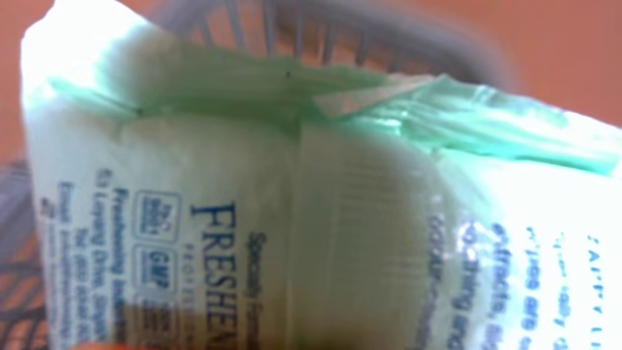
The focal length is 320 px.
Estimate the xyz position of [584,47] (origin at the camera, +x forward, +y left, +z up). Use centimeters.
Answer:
(40.1, -34.9, 16.5)

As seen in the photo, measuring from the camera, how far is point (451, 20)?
18.23 inches

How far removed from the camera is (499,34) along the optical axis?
43.8 centimetres

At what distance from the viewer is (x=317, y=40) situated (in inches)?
12.71

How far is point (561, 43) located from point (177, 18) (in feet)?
1.52

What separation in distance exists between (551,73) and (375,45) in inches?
12.39

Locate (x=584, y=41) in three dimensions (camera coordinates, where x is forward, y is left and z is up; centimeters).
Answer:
(39.7, -34.6, 17.1)

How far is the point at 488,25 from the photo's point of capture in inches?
17.22

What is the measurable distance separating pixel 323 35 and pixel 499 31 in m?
0.28

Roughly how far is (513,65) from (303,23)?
13.29 inches

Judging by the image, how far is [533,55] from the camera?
0.44 metres

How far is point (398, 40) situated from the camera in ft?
0.91

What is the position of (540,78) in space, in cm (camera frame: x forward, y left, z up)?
(45.3, -33.1, 14.2)

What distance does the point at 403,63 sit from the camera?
0.29 m

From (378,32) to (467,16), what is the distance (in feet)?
0.81

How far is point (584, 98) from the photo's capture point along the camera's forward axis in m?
0.44

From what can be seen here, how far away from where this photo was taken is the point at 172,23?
0.28 metres

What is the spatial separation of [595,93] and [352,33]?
37.6 cm
